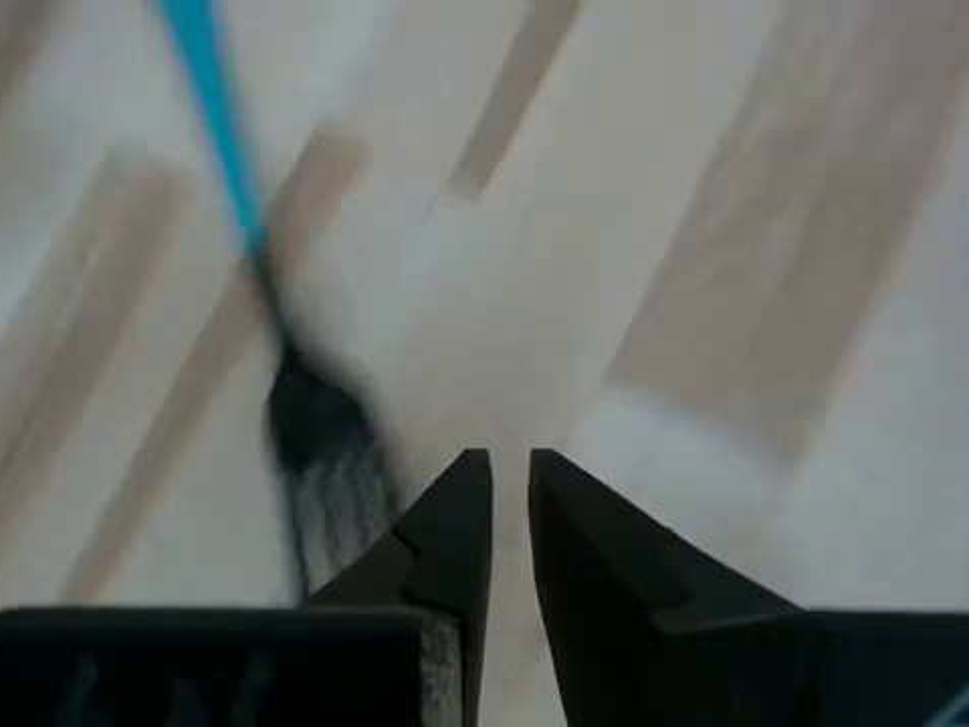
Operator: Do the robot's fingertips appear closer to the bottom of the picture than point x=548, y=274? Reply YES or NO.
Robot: YES
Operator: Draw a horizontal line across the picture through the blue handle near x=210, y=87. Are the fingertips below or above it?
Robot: below
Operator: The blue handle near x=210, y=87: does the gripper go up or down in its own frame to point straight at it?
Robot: up
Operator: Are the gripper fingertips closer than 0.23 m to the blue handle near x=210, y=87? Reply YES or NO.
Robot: YES
